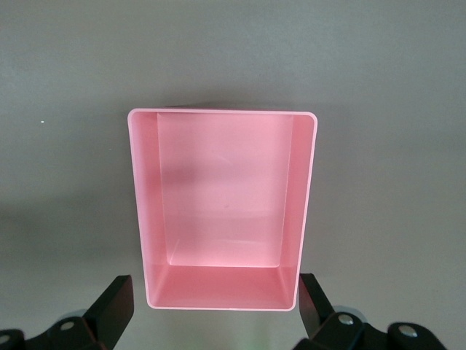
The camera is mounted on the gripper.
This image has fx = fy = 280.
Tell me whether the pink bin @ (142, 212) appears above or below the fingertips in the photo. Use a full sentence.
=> The pink bin @ (142, 212) appears above the fingertips in the photo.
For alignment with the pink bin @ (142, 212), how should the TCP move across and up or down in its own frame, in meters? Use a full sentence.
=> Aligning the claw with the pink bin @ (142, 212) in gripper coordinates takes 0.121 meters left and 0.022 meters down.
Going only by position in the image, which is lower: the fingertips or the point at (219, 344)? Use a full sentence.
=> The point at (219, 344) is lower in the image.
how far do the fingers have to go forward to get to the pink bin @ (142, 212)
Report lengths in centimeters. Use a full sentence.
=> Along the tool axis, the pink bin @ (142, 212) sits beyond the tool tip by 24.6 centimeters.
